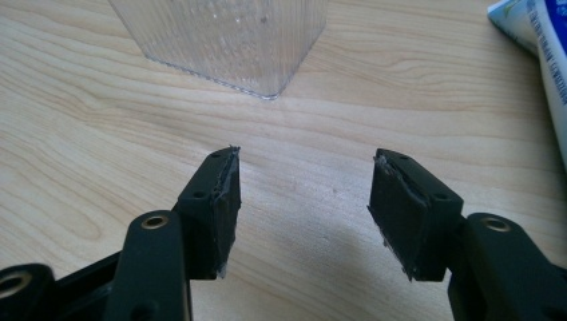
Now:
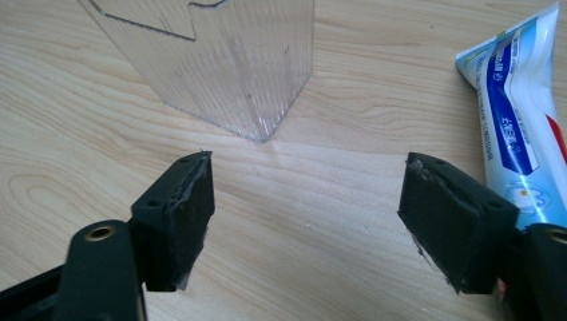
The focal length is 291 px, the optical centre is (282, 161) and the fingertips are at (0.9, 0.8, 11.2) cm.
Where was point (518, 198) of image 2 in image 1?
out of view
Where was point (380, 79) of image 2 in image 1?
[405, 32]
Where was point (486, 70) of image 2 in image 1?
[544, 6]
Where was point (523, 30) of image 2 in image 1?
out of view
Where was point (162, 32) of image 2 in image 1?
out of view
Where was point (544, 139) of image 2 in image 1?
out of view
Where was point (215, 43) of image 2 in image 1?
out of view
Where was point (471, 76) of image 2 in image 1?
[517, 23]
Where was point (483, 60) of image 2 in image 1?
[534, 0]
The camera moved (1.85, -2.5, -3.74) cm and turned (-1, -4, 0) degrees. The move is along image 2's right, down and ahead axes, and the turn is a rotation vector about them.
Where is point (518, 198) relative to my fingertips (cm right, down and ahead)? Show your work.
In image 1: out of view, so can't triangulate
Depth by eye ~ 12.9 cm
Right of the camera ~ 10.6 cm
Down from the camera ~ 1.7 cm
From the fingertips = (right, down, depth) - fingertips = (10.6, 1.7, 12.9) - (0.9, 0.8, 11.2) = (9.7, 0.9, 1.7) cm
If I closed now, would that point be between the fingertips? no
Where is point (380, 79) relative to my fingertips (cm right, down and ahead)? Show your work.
In image 1: (405, 32)
Lens distortion: small
Corrected for the turn = (405, 32) rotated by (1, 4, 0) degrees = (431, 21)
Disparity in y = 21 - 79 = -58 px
Pixels from centre = 21 - 161 = -140 px
Depth = (focal length * move down - pixels from centre * move ahead) / disparity = (291 * (-2.5) - (-140) * (-3.74)) / (-58) = (-727.5 - 523.6) / (-58) = -1251.1 / (-58) = 21.6 cm
Right of the camera = (x - centre x) * depth / focal length = (380 - 282) * 21.6 / 291 = 7.3 cm
Down from the camera = (y - centre y) * depth / focal length = (79 - 161) * 21.6 / 291 = -6.1 cm
From the fingertips = (right, down, depth) - fingertips = (7.3, -6.1, 21.6) - (0.9, 0.8, 11.2) = (6.4, -6.9, 10.4) cm
If I closed now, would that point be between the fingertips? no
